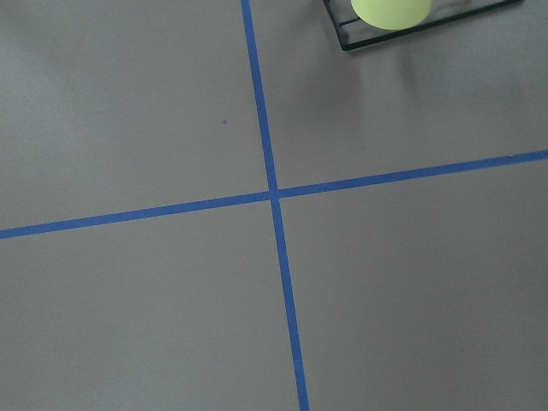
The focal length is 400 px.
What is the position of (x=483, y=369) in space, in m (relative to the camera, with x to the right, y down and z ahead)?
(0.227, 0.176, 0.430)

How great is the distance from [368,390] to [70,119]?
455 millimetres

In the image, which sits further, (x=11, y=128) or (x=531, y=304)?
(x=11, y=128)

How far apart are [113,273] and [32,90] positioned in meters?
0.24

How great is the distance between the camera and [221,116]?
458 millimetres

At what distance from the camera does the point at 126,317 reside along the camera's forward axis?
444 mm

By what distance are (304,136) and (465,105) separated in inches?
7.31

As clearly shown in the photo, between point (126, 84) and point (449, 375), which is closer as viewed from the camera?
point (449, 375)

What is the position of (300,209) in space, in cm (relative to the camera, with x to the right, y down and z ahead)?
(2.9, 0.2, 44.8)

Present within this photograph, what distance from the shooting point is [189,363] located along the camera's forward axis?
17.27 inches

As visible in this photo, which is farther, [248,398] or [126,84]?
[126,84]

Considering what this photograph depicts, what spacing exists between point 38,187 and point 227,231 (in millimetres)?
226

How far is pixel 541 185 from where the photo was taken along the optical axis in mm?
442

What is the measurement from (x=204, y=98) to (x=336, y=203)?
194 millimetres

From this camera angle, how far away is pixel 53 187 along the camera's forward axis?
45.7 cm

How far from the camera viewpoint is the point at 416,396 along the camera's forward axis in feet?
1.41

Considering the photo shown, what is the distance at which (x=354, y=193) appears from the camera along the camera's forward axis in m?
0.45

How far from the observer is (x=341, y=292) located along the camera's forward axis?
440 millimetres

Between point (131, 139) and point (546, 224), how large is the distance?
18.77 inches

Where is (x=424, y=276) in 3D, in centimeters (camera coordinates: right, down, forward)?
(16.6, 7.6, 43.8)

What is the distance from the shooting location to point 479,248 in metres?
0.44
